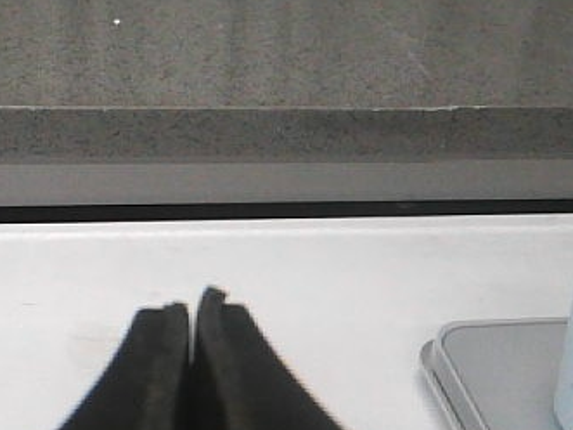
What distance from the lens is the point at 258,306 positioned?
22.01 inches

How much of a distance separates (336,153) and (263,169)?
0.177 feet

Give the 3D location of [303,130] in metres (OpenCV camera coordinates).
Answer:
(0.012, -0.059, 0.600)

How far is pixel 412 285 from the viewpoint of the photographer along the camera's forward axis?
59.8 centimetres

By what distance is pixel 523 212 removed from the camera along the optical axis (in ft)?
2.303

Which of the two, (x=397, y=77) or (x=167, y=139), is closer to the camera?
(x=167, y=139)

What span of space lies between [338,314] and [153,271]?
0.415ft

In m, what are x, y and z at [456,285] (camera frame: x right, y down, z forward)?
(0.115, 0.047, 0.604)

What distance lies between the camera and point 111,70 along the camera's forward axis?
0.609 m

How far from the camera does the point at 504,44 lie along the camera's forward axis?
73.3 cm

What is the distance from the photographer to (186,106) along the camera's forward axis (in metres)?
0.575

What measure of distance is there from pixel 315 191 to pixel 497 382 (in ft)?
0.726

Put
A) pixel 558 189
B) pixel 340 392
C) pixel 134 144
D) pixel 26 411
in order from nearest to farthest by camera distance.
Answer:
1. pixel 26 411
2. pixel 340 392
3. pixel 134 144
4. pixel 558 189

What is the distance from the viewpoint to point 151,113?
569mm

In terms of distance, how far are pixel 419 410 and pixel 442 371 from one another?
0.096 feet

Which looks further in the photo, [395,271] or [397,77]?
[397,77]

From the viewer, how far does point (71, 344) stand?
506 millimetres

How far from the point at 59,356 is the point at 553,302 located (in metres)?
0.330

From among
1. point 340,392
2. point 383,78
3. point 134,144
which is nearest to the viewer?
point 340,392

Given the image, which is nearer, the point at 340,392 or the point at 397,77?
the point at 340,392

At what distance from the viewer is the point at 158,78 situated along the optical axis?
0.606 meters

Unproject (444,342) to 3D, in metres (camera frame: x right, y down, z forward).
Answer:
(0.087, 0.071, 0.498)

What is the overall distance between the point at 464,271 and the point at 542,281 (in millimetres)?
53
